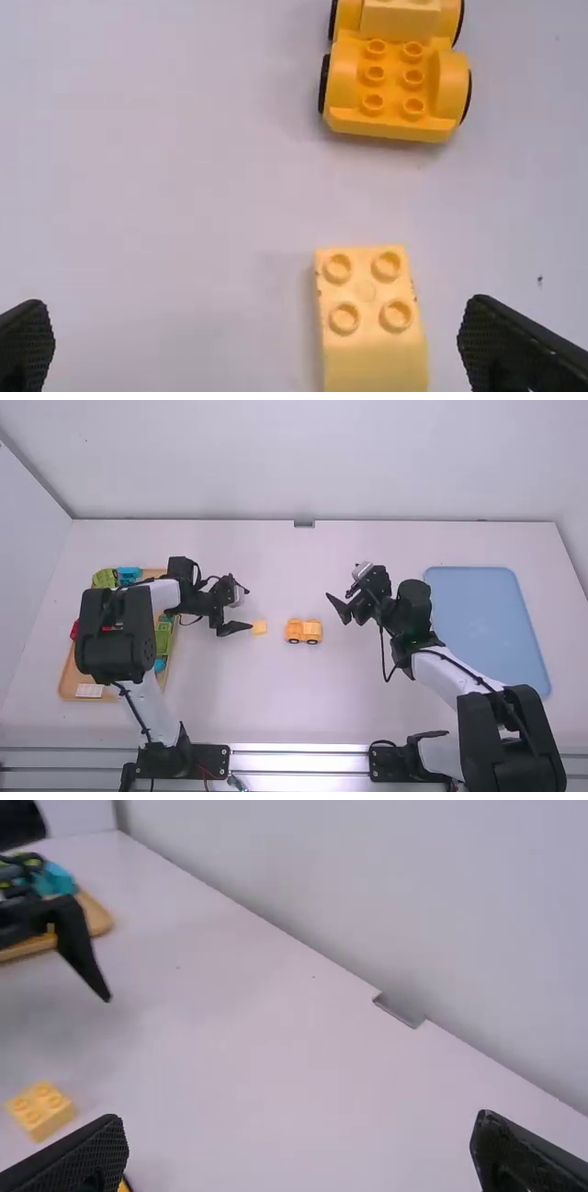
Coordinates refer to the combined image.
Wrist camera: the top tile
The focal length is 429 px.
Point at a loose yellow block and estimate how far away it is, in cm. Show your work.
Pixel: (374, 377)
Edges: (318, 329), (420, 324)
Size in pixels = sqrt((420 - 318)^2 + (329 - 324)^2) = 102 px
Physical size: about 3.2 cm
Depth = focal length * physical size / size in pixels = 429 * 3.2 / 102 = 13.5 cm
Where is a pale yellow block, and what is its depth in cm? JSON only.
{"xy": [400, 20], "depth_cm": 18.6}
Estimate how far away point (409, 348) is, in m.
0.131
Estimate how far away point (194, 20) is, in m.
0.244
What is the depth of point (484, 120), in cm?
19.6
